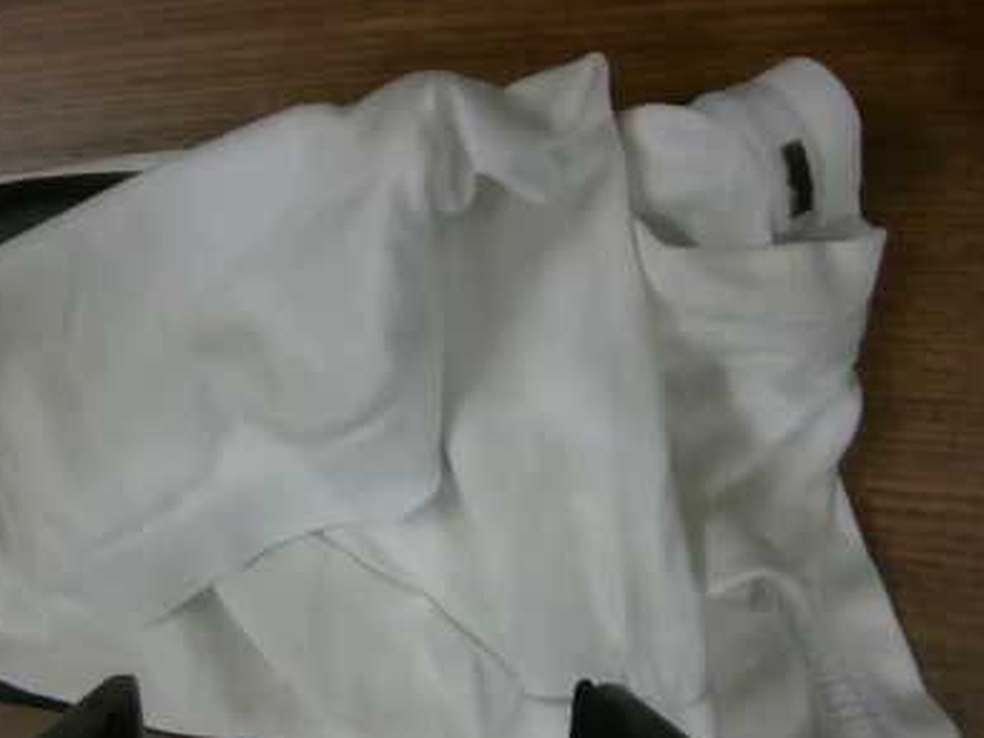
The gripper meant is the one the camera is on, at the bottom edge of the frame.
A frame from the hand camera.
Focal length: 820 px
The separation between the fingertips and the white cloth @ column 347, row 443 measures 78 mm.
